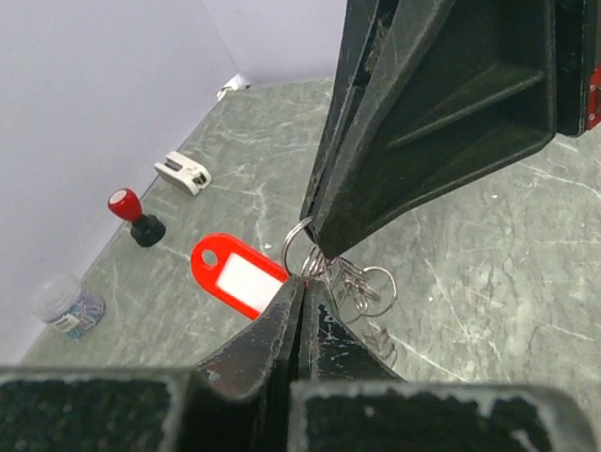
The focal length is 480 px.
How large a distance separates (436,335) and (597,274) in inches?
5.59

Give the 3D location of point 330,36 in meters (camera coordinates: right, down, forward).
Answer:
(0.049, -0.305, 0.777)

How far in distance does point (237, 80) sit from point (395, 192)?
2.686ft

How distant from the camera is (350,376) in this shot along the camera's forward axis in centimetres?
7.8

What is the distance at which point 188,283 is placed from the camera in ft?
1.84

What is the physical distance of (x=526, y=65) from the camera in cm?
13.1

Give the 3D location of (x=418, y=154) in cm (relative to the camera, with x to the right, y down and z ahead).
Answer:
(3.5, -2.1, 14.1)

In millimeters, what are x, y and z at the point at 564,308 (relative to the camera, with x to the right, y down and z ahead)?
(212, 66, 371)

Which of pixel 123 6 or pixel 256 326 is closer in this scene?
pixel 256 326

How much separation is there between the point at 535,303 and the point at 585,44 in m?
0.31

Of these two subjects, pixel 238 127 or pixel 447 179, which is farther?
pixel 238 127

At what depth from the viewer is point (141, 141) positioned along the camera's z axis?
74.4 centimetres

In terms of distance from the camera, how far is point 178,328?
518 millimetres

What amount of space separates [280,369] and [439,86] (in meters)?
0.09

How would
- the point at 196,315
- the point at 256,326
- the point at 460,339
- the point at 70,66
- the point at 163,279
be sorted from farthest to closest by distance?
the point at 70,66, the point at 163,279, the point at 196,315, the point at 460,339, the point at 256,326

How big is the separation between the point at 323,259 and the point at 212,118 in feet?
2.32

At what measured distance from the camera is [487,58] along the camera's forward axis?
0.438ft

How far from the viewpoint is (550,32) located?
12.0 cm

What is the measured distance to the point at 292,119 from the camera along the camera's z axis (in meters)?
0.72

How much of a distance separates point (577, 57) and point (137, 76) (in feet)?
2.31

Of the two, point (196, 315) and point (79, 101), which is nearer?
point (196, 315)

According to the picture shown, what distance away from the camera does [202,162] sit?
2.405 feet

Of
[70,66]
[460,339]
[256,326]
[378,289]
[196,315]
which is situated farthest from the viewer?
[70,66]
